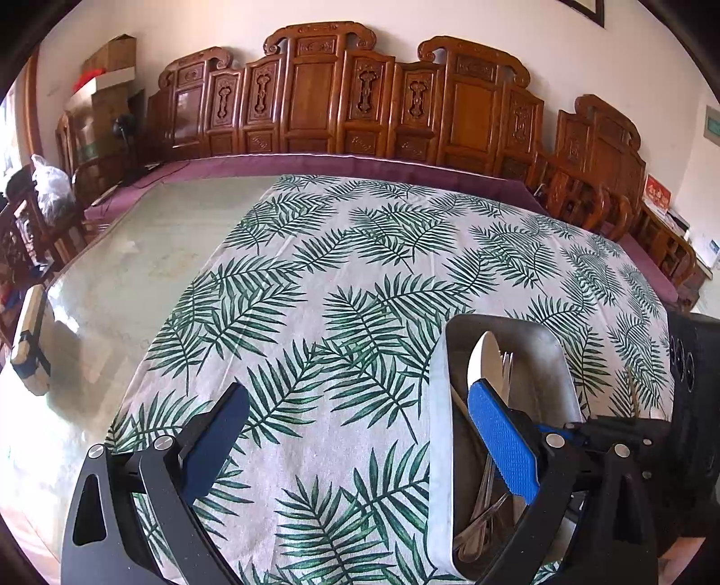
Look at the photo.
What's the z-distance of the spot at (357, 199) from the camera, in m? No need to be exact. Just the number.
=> 0.49
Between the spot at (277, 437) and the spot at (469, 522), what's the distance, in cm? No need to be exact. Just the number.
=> 17
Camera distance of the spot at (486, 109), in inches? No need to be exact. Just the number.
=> 35
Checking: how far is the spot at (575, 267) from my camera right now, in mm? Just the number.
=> 399
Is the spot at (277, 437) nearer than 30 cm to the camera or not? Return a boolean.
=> True
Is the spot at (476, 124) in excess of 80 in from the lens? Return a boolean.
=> False
